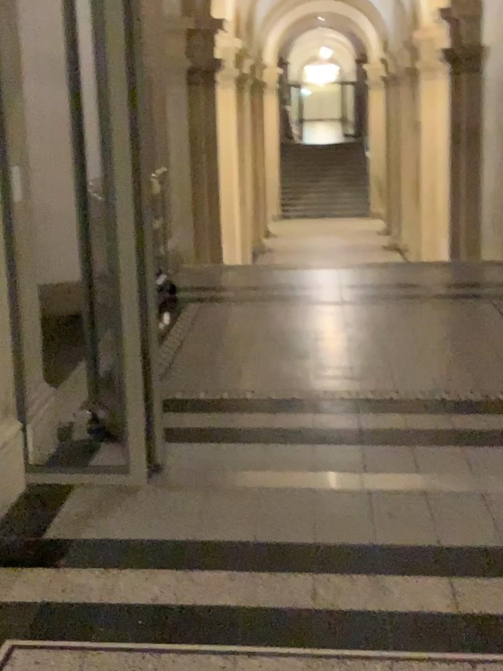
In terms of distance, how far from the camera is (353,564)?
9.89ft

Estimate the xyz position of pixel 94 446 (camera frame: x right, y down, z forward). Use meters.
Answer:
(-0.67, 0.47, 4.03)

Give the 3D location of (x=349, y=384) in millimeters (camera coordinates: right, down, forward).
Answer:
(485, 243, 4758)

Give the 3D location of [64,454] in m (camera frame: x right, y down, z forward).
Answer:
(-0.79, 0.50, 3.97)

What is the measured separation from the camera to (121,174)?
11.3 feet

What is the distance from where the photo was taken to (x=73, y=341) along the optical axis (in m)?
4.80

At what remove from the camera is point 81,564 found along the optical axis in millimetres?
3059

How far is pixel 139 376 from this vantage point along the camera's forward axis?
11.9 feet

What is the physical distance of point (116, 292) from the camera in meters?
3.57

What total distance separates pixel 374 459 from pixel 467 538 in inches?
30.7

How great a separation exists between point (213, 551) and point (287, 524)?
305 millimetres

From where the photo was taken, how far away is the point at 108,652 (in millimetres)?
2566

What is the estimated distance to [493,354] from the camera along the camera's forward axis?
4996 millimetres

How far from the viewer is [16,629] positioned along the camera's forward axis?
2685 millimetres
